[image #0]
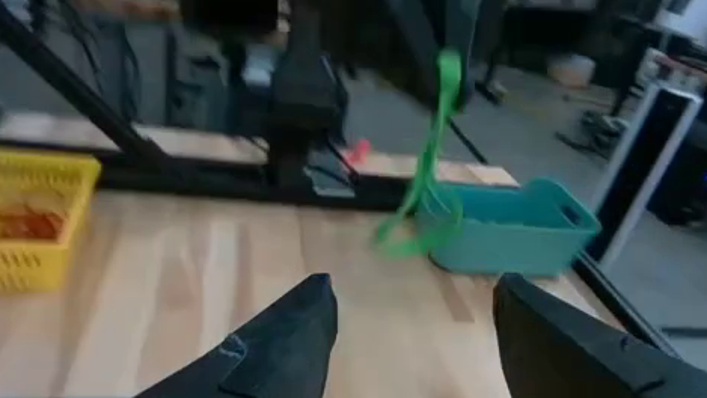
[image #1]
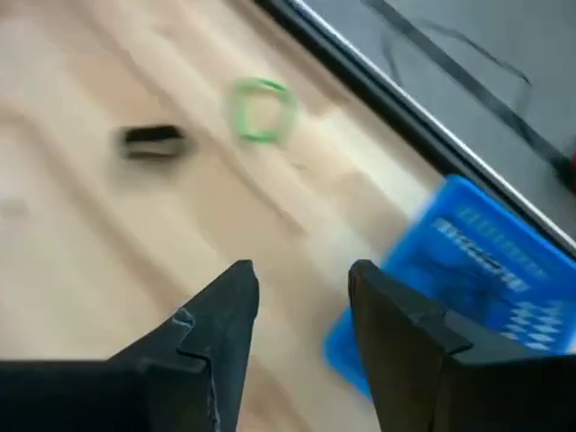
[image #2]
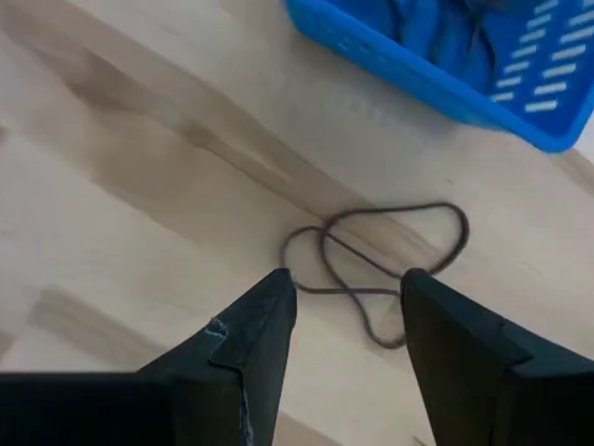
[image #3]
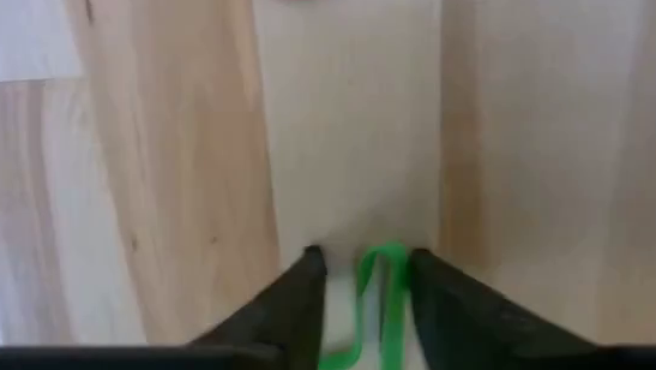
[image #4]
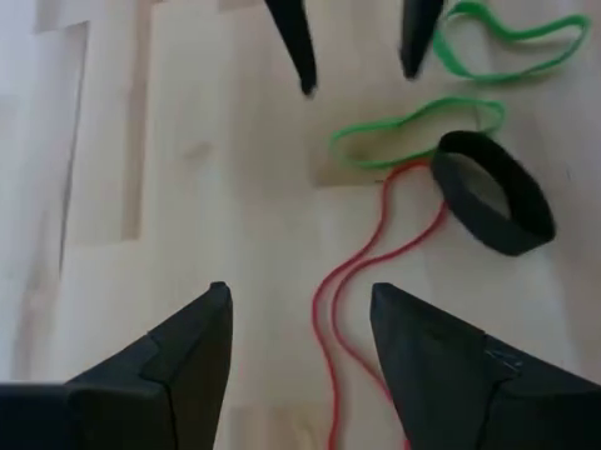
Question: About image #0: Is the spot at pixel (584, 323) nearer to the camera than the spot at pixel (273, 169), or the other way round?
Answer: The spot at pixel (584, 323), I think.

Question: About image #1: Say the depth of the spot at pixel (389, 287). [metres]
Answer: The depth is 0.088 m.

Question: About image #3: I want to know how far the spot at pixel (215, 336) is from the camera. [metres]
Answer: Roughly 0.060 m from the viewpoint.

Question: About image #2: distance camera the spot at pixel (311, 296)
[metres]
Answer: Close to 0.181 m.

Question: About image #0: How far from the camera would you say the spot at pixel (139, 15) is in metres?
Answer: Somewhere near 1.463 m.

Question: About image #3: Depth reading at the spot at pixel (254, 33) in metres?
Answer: Roughly 0.087 m.

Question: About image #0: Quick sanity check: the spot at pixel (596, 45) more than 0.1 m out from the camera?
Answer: yes

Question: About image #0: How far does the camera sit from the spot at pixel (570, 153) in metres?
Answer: The camera is 3.669 m from the spot at pixel (570, 153).

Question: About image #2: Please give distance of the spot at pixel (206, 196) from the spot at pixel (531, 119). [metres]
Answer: Roughly 0.130 m in a straight line.

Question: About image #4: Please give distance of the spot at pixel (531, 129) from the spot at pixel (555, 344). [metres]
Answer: ~0.092 m

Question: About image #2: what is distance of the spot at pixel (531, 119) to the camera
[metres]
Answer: Somewhere near 0.141 m.

